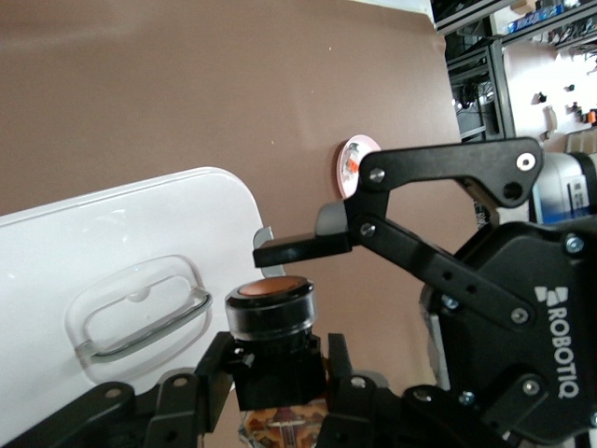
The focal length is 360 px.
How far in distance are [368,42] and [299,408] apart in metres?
0.939

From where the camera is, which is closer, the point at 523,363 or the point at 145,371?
the point at 523,363

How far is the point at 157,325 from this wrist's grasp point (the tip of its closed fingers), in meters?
0.213

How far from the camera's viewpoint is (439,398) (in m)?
0.108

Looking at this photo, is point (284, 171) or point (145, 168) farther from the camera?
point (284, 171)

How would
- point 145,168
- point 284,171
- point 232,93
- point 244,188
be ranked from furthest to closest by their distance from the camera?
1. point 284,171
2. point 232,93
3. point 145,168
4. point 244,188

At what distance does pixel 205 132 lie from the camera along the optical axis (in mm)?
560

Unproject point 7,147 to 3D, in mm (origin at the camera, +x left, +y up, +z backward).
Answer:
(320, 87, -391)

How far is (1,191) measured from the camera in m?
0.384

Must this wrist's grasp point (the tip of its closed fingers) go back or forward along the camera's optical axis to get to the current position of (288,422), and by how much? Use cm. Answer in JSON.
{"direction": "back", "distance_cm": 3.6}

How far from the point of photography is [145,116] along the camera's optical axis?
49.7cm

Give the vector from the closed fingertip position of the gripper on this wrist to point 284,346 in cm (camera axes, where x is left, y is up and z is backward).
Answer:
(-0.4, 2.0, 3.7)

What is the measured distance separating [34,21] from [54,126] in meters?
0.122

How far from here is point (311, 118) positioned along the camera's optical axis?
2.385 feet

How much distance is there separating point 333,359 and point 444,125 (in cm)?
117.6

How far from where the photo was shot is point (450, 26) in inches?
45.01

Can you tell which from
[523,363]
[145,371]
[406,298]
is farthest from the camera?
[406,298]

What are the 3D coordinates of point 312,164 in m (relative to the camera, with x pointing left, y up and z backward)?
(-0.023, 0.126, -0.722)

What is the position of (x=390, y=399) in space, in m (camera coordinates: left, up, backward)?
(-0.029, -0.055, -0.115)

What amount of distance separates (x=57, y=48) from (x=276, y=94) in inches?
13.53

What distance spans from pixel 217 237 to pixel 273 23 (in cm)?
48.5

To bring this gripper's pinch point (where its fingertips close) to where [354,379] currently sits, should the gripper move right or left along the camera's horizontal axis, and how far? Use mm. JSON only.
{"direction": "right", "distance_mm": 28}

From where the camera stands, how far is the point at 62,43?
0.433 meters

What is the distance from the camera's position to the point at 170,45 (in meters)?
0.530

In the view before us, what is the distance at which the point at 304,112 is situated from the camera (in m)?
0.715

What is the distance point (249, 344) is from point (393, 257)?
0.062 metres
